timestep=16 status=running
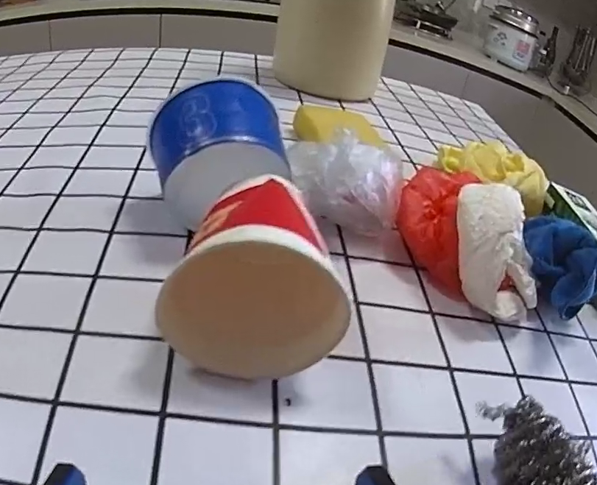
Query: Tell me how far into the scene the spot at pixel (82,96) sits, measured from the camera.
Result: 40.8 cm
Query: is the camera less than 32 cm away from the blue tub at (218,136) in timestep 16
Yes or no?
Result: yes
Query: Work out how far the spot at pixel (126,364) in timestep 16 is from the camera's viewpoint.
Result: 17.3 cm
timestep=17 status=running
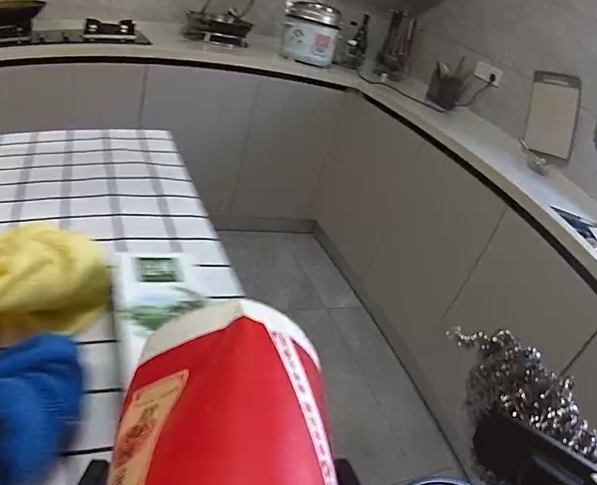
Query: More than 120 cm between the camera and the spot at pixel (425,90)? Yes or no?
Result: yes
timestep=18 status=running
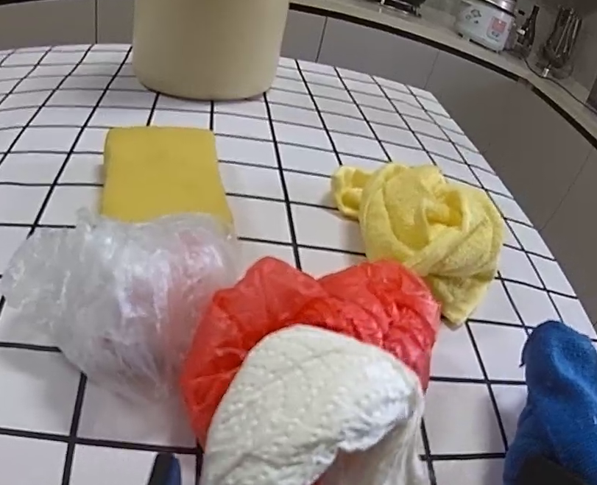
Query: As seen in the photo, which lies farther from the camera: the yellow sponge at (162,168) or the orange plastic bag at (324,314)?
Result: the yellow sponge
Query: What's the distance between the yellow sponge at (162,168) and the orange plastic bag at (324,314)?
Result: 12.8 cm
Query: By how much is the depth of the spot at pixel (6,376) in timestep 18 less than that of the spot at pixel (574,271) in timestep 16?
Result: 10.7 cm
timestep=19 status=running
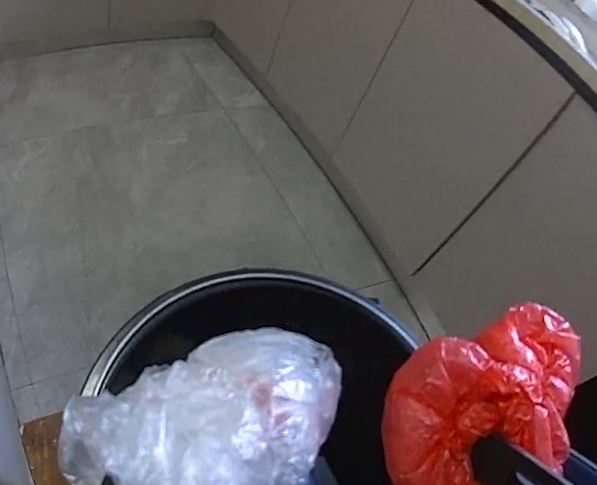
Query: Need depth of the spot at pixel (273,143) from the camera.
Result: 147.2 cm
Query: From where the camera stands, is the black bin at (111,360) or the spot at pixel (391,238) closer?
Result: the black bin at (111,360)
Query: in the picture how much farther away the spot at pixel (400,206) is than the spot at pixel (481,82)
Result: 30.7 cm
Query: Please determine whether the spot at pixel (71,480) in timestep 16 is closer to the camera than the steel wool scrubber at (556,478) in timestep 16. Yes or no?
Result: yes
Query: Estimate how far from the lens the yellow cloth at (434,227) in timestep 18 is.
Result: 20.3 cm
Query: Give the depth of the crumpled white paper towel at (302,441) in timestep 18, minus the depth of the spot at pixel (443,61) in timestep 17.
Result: -204.0 cm
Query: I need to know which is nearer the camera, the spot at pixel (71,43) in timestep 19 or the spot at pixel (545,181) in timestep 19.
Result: the spot at pixel (545,181) in timestep 19
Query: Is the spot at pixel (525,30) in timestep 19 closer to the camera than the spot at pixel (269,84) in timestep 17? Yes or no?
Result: yes
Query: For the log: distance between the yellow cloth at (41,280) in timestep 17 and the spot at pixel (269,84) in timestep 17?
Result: 162.0 cm
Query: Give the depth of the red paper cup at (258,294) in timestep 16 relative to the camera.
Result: 15.9 cm
